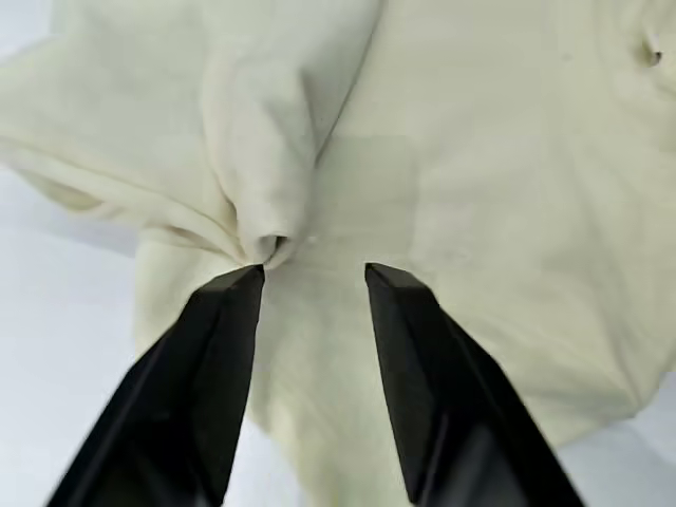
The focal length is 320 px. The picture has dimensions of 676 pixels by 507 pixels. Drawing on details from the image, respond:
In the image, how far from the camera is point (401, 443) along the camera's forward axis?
69 mm

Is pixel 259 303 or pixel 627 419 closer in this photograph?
pixel 259 303

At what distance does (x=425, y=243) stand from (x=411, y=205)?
0.017m

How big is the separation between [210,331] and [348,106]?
118 millimetres

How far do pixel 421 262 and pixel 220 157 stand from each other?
8.8cm

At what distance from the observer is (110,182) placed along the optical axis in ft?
0.383

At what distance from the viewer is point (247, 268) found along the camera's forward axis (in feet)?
0.276

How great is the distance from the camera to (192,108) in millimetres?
125

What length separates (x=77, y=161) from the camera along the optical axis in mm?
117

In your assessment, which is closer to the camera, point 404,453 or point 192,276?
point 404,453

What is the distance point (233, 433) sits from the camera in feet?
0.232

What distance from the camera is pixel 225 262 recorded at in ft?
0.382

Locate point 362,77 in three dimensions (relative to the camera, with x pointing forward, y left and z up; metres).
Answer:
(0.143, -0.011, 0.086)

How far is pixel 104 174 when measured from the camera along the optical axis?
11.7cm

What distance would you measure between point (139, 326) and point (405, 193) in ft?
0.376

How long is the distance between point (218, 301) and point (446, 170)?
0.370 ft

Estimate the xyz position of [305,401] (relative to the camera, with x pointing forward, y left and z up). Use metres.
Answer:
(0.111, 0.011, -0.046)

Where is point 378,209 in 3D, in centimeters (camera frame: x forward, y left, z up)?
(13.5, -1.7, 2.6)

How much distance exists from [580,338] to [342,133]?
0.131 m

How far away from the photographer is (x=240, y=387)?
7.5 cm

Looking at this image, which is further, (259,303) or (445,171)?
(445,171)
